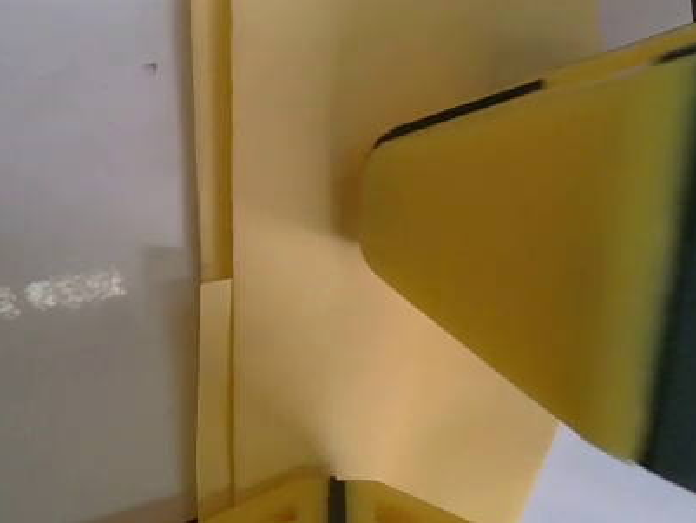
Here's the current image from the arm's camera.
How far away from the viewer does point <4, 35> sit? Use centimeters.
7.1 centimeters
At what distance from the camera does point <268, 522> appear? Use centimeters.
7.9 centimeters
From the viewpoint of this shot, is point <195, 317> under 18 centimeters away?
Yes
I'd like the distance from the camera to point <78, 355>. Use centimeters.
7.6 centimeters
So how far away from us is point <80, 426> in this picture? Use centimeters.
7.6 centimeters
